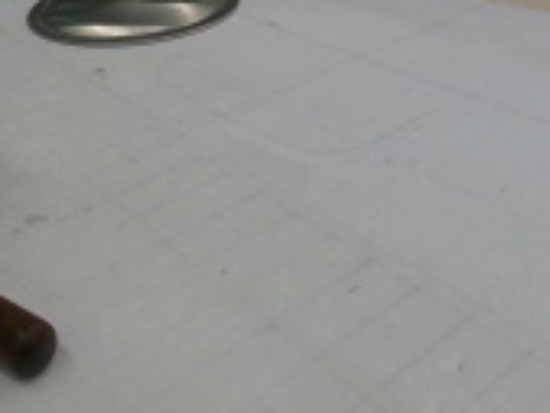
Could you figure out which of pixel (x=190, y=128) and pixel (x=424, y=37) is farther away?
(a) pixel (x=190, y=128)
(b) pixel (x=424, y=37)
(b)
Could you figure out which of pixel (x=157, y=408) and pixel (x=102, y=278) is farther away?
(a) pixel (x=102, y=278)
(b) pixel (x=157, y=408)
(a)
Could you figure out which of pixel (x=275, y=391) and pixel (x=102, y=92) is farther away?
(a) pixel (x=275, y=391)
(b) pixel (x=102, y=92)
(b)
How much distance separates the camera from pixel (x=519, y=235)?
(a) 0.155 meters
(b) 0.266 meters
(b)
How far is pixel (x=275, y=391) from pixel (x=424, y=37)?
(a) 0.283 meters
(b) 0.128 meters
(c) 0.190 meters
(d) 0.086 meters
(a)
